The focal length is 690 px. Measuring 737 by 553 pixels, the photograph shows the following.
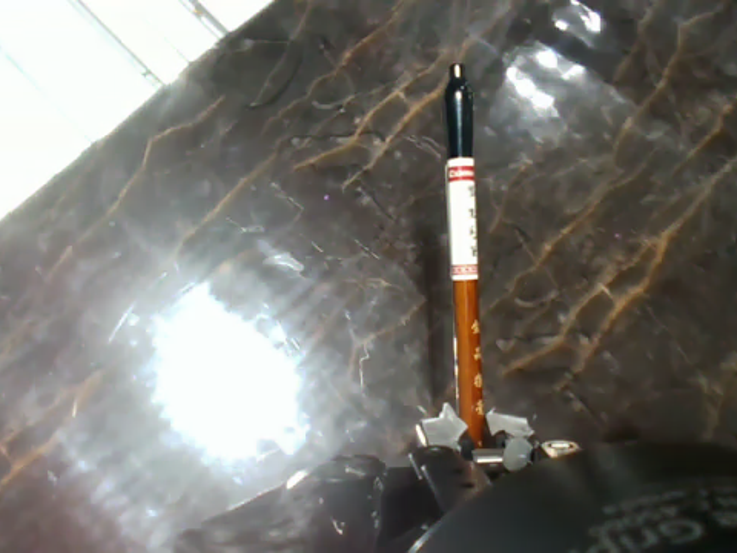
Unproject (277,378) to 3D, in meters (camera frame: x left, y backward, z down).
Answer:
(0.044, -0.331, 0.049)

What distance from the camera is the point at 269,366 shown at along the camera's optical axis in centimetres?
33.2

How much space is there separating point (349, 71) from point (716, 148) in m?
0.20

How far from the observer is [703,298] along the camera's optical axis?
364 millimetres

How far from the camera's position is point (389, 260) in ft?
1.15

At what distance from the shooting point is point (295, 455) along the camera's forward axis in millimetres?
325

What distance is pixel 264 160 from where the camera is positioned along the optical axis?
354mm

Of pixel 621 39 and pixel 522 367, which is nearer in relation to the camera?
pixel 522 367

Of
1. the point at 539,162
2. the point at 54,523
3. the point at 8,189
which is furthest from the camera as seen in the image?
the point at 539,162

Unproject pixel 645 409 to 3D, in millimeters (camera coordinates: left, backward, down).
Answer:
(-137, -348, 66)

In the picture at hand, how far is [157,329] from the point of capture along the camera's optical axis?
33.0cm

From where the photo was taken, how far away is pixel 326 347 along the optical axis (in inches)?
13.25

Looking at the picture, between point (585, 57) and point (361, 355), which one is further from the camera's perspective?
point (585, 57)

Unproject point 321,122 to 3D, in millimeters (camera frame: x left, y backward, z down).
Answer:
(24, -362, -80)

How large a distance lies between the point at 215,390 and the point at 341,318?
0.07m

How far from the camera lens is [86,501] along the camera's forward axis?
1.018 ft

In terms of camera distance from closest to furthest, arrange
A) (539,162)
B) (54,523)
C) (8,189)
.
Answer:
(54,523) < (8,189) < (539,162)

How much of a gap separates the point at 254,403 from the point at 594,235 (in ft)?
0.64

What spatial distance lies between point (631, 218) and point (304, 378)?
0.622ft

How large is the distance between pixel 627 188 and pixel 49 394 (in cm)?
30.6

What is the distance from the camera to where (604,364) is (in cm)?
35.1

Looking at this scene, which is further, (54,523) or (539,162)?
(539,162)

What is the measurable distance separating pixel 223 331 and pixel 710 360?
24.4 cm
